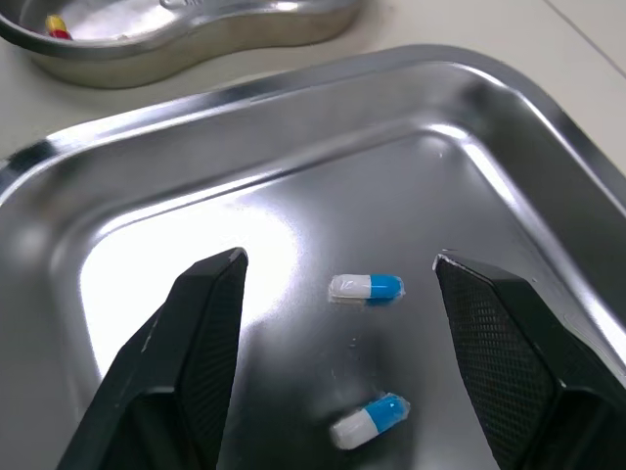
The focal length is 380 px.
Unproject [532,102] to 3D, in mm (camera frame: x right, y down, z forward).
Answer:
(85, -53, 145)

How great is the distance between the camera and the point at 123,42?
144 mm

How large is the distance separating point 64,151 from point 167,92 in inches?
2.37

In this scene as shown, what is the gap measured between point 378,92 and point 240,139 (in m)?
0.058

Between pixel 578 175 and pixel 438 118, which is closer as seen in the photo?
pixel 578 175

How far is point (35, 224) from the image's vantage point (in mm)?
117

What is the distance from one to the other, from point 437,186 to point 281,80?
75mm

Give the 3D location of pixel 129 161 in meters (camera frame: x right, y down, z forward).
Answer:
(-0.060, -0.026, 0.125)

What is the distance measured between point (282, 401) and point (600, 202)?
127mm

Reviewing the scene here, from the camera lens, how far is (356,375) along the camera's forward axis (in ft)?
0.393

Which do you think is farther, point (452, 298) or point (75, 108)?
point (75, 108)

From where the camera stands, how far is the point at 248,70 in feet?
0.570

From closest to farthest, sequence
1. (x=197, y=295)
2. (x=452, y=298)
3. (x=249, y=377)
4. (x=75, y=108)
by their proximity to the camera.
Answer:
(x=197, y=295) < (x=452, y=298) < (x=249, y=377) < (x=75, y=108)

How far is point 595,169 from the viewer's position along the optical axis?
0.439ft

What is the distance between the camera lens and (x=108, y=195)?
127mm

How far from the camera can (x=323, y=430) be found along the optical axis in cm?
11.2

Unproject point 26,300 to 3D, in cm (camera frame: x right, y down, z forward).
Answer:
(-8.4, 1.8, 11.1)

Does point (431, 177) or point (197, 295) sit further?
point (431, 177)

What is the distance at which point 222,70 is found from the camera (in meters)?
0.172

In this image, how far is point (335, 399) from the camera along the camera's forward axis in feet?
0.381

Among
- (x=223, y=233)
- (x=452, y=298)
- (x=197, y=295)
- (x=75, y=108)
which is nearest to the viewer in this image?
(x=197, y=295)

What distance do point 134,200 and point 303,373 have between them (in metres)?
0.082

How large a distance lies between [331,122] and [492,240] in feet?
0.256
